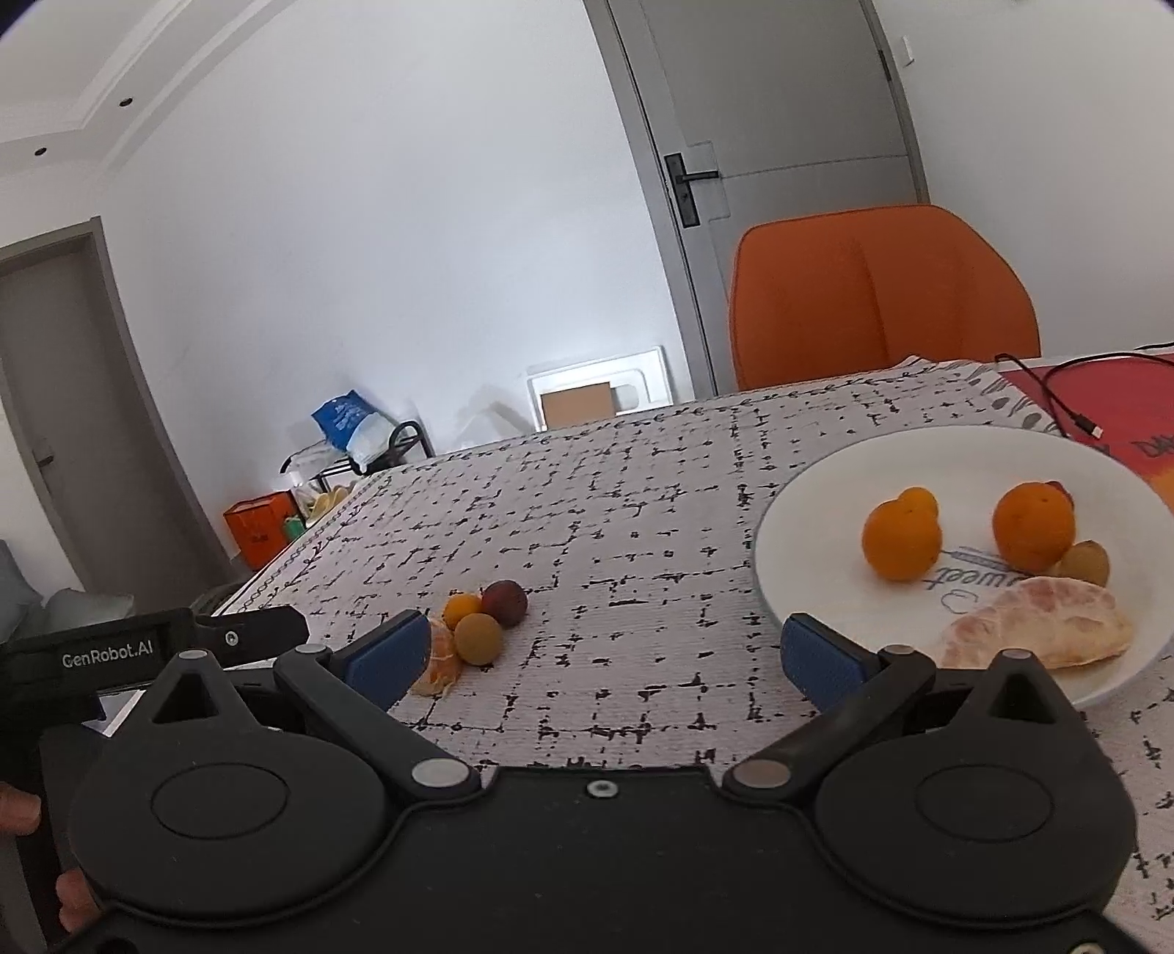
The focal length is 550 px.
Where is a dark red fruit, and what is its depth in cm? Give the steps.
Pixel: (503, 597)
Endpoints: (486, 587), (524, 615)
Apparent span = sqrt((524 - 486)**2 + (615 - 587)**2) = 47 px
Actual span ~ 2.5 cm
Depth = focal length * actual span / apparent span = 550 * 2.5 / 47 = 29.3 cm
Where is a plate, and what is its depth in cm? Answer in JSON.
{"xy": [808, 561], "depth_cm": 23.0}
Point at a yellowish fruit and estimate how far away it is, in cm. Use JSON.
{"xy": [478, 637], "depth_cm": 25.8}
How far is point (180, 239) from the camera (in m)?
1.715
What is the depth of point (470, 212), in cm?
157.8
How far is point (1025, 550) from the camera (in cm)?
18.4
